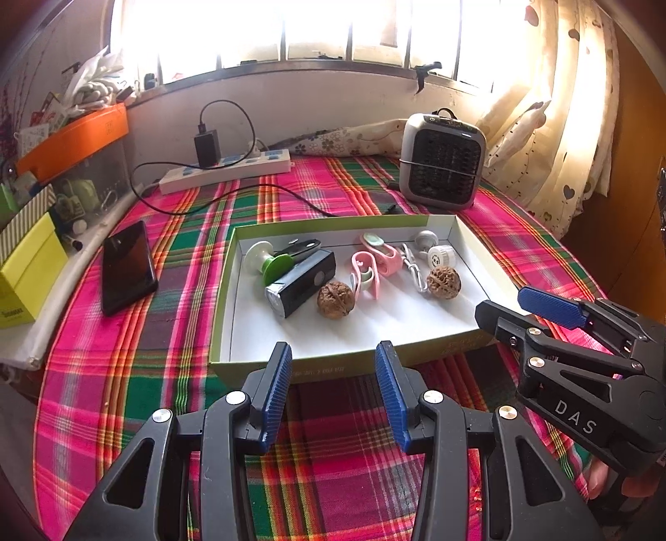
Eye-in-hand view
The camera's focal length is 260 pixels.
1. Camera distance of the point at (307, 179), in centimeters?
~39.8cm.
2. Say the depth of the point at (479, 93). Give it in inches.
~18.1in.
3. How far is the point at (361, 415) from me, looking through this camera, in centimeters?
~15.0cm.
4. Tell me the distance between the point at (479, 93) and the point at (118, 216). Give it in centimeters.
~89.9cm.
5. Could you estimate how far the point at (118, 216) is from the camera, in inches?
~14.0in.
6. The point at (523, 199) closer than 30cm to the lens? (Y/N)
N.
